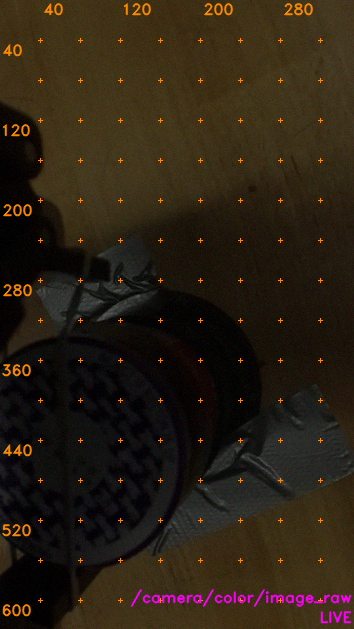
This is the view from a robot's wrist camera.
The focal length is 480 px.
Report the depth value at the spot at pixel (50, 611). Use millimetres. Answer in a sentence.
The camera sees the spot at pixel (50, 611) at a depth of 122 millimeters.
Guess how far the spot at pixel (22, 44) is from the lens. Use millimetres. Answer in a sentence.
The spot at pixel (22, 44) is at a depth of 283 millimeters.
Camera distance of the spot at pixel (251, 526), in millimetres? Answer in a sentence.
Measured from the camera, the spot at pixel (251, 526) is 254 millimeters away.
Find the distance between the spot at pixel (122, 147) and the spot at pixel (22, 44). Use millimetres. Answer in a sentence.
The distance separating the spot at pixel (122, 147) and the spot at pixel (22, 44) is roughly 91 millimeters.
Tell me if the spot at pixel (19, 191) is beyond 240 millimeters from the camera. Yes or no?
no
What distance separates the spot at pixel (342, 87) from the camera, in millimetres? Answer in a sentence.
The spot at pixel (342, 87) sits 244 millimeters from the camera.
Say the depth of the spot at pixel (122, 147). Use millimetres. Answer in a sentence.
The depth of the spot at pixel (122, 147) is 270 millimeters.
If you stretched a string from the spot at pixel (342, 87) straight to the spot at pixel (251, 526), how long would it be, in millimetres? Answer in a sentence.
distance from the spot at pixel (342, 87) to the spot at pixel (251, 526) is roughly 230 millimeters
